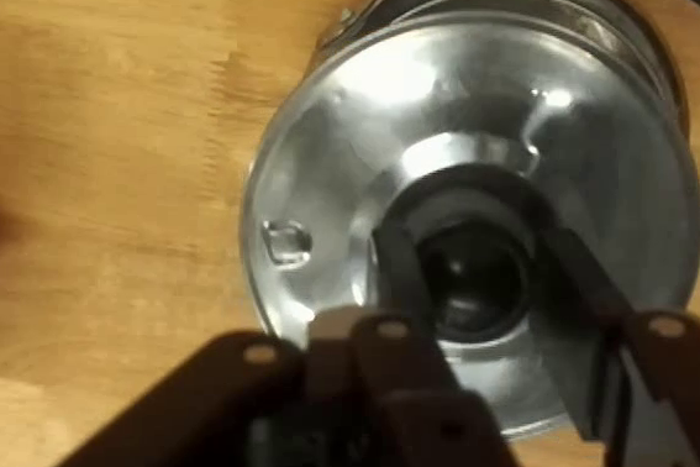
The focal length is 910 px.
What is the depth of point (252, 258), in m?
0.202
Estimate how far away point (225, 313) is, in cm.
35.6
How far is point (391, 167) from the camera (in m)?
0.186
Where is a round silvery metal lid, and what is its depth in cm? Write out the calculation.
Pixel: (462, 88)
Edge pixels: (245, 190), (686, 146)
Apparent size = √((686 - 245)² + (190 - 146)²) = 443 px
True size ≈ 9.2 cm
Distance = focal length · true size / apparent size = 910 · 9.2 / 443 = 18.9 cm
